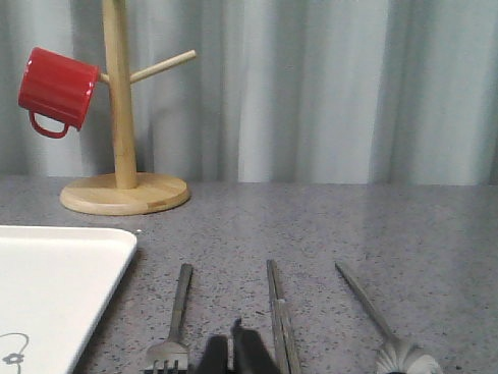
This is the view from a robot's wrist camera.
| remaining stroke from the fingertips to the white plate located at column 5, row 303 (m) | 0.215 |
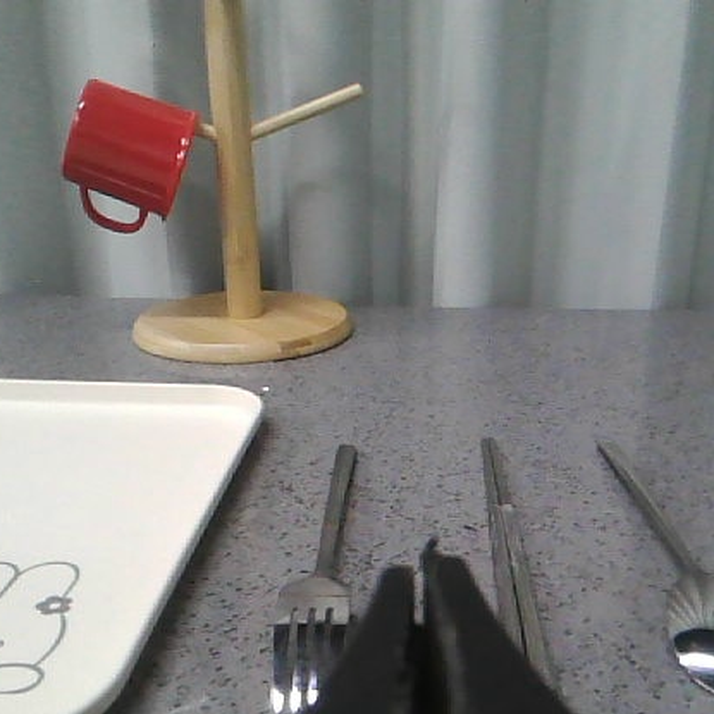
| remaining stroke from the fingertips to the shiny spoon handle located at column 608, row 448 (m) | 0.285 |
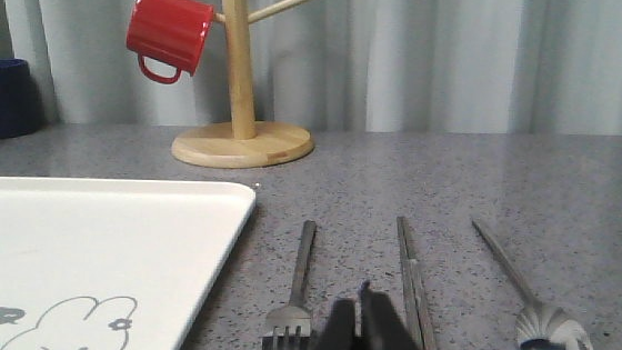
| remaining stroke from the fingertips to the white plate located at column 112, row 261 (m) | 0.218 |
